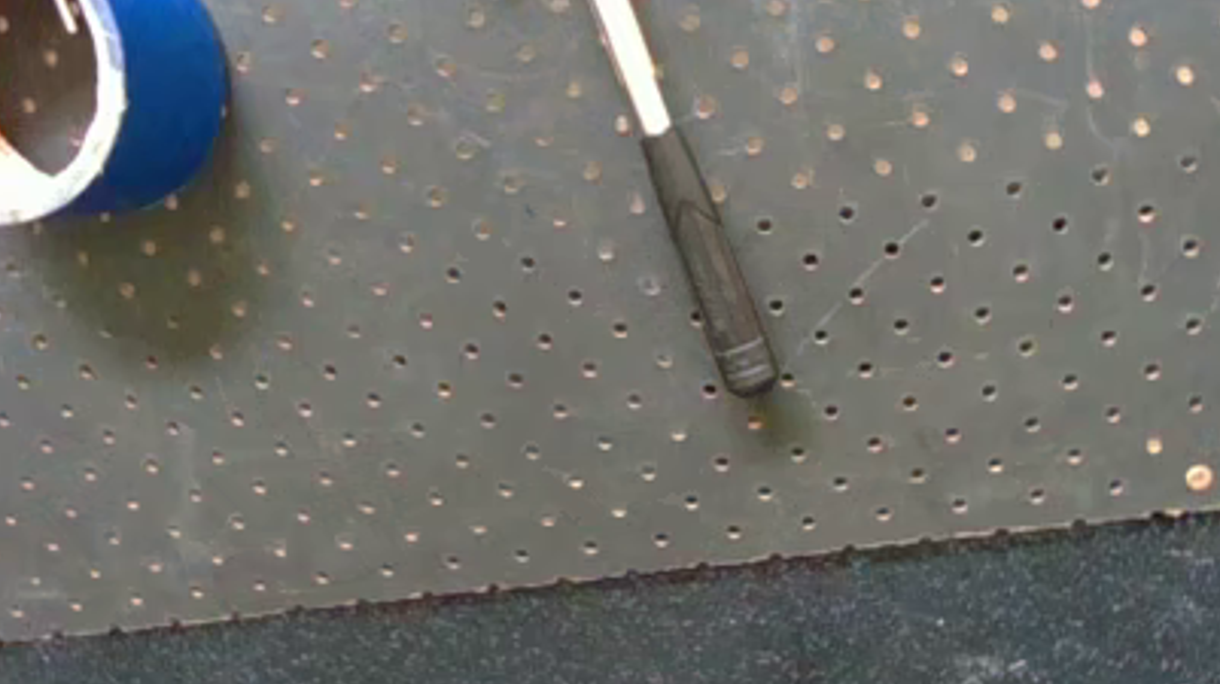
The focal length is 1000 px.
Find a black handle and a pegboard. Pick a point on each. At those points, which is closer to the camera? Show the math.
Black handle: at (743, 357), depth ≈ 32.5 cm
Pegboard: at (1175, 117), depth ≈ 29.1 cm
Comparison: 29.1 < 32.5
Closer to the camera: pegboard
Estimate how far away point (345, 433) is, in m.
0.353
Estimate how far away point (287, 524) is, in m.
0.368
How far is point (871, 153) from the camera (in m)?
0.303
